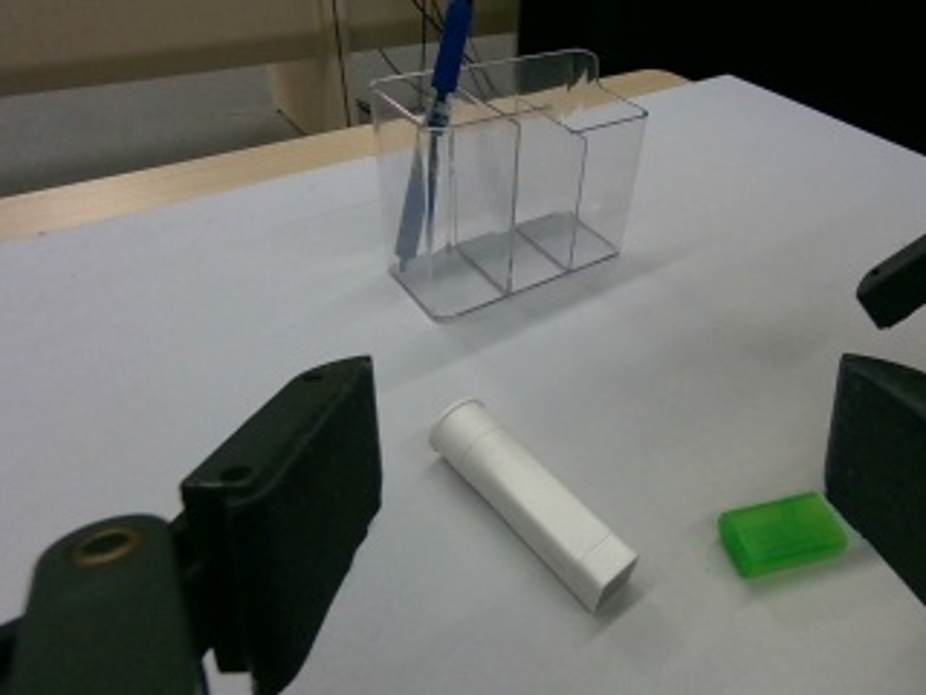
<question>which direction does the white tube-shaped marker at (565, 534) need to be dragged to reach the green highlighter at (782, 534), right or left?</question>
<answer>right</answer>
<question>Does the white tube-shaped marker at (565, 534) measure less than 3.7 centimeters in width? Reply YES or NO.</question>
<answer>YES</answer>
